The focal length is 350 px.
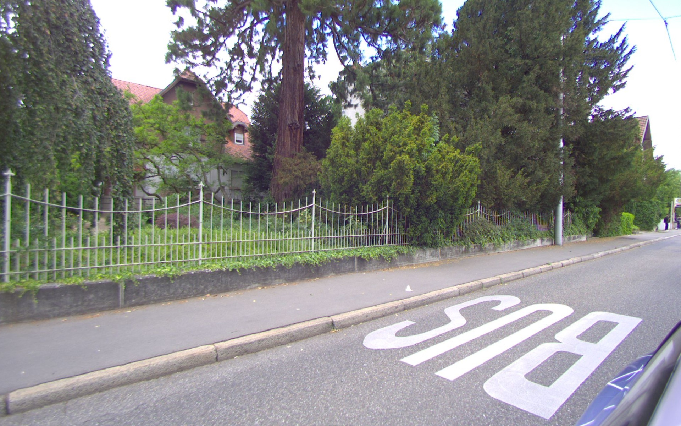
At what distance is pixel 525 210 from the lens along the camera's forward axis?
13.9 meters

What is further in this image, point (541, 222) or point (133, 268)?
point (541, 222)

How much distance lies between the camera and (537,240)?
14126 millimetres

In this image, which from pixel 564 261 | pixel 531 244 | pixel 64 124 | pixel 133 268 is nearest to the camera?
pixel 133 268

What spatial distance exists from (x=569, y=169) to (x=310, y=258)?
13626 mm

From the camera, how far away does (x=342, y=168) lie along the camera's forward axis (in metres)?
9.25

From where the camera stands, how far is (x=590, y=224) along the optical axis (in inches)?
746

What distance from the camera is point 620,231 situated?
74.9 feet

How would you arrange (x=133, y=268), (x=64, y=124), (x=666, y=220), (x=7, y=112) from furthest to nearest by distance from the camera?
(x=666, y=220) → (x=7, y=112) → (x=64, y=124) → (x=133, y=268)

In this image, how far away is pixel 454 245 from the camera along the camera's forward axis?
10.2 m

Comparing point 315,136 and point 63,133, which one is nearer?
point 63,133

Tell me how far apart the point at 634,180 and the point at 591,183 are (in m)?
4.32

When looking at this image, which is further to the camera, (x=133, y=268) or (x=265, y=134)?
(x=265, y=134)

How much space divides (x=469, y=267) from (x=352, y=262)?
3.13 metres

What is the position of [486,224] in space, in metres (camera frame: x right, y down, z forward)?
(4.91, 0.47, 11.49)

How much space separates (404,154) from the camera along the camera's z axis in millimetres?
8157

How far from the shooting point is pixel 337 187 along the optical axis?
954 cm

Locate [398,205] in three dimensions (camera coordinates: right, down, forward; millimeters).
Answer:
(1592, -97, 8978)

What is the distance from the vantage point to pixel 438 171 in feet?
29.6

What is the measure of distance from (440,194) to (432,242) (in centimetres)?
139

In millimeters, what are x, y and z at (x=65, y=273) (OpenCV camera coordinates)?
(-3732, 856, 4854)

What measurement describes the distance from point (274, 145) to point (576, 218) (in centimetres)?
1596

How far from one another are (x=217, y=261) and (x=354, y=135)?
505 cm
